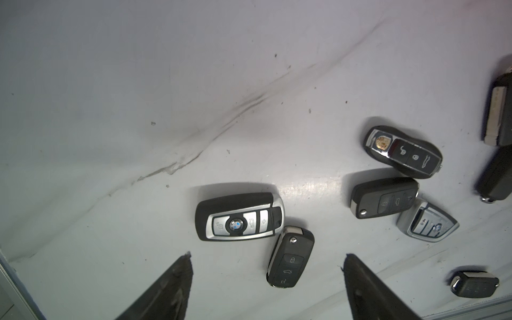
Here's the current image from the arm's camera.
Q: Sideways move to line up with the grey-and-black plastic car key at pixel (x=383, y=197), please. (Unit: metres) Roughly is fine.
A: right by 0.11 m
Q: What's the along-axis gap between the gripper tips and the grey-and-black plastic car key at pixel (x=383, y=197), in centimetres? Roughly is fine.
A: 7 cm
